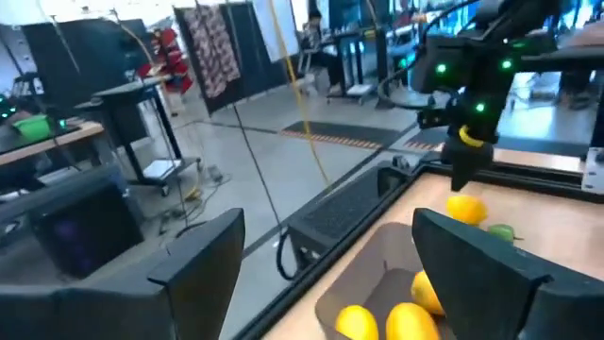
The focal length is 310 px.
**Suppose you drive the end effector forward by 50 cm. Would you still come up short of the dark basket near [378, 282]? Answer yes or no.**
no

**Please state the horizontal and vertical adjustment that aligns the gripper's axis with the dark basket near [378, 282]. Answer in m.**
0.099 to the right and 0.251 down

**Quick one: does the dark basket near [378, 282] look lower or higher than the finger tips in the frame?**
lower

